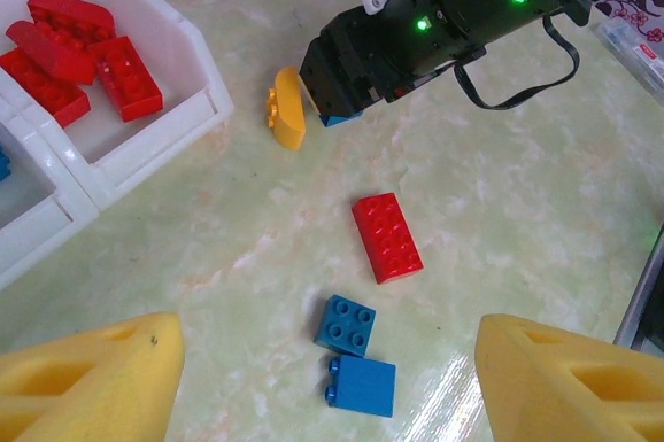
Scanning the photo from left to right, which object comes up first: the yellow lego at 286,121 or the red lego at 391,249?
A) the red lego
B) the yellow lego
=> B)
To swap the red lego at 391,249 and the yellow lego at 286,121, which way should someone at the camera slide the yellow lego at 286,121, left or right?
A) right
B) left
=> A)
